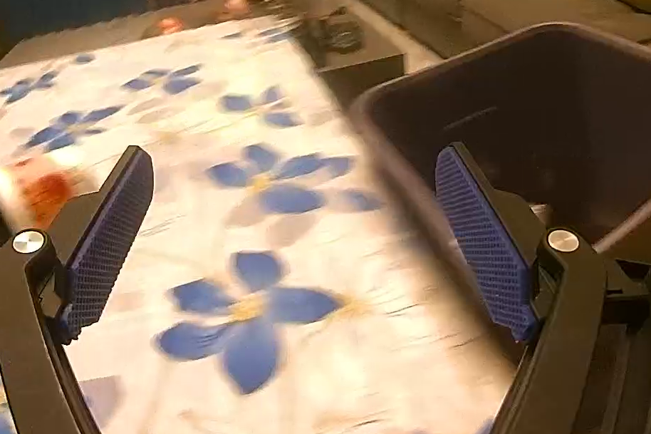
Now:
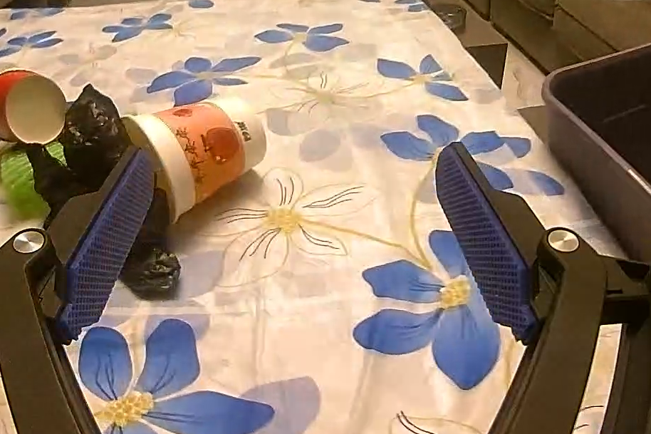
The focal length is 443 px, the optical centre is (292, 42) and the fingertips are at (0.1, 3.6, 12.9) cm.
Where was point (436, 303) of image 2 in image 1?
[227, 316]
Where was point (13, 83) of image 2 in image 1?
out of view
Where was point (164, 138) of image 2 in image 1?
[6, 186]
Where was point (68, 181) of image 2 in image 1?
out of view
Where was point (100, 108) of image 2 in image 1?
out of view
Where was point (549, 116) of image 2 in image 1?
[373, 132]
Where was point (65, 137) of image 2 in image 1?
out of view
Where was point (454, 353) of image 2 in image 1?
[238, 361]
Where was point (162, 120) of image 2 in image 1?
[6, 172]
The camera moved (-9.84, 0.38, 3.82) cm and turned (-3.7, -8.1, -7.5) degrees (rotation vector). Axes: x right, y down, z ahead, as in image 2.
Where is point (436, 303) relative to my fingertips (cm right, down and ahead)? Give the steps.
In image 1: (227, 316)
Lens distortion: too large to triangulate
Estimated depth: about 18.9 cm
Right of the camera: about 7.4 cm
Down from the camera: about 13.3 cm
Offset = (right, down, depth) - fingertips = (7.4, 13.3, 18.9) - (0.1, 3.6, 12.9) = (7.3, 9.7, 6.0) cm
If I closed now, would that point be between the fingertips? no
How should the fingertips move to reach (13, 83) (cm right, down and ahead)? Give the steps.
In image 1: out of view, so can't triangulate
Estimated depth: about 27.3 cm
Right of the camera: about -20.1 cm
Down from the camera: about 2.9 cm
Offset = (right, down, depth) - fingertips = (-20.1, 2.9, 27.3) - (0.1, 3.6, 12.9) = (-20.2, -0.7, 14.4) cm
If I closed now, would that point be between the fingertips? no
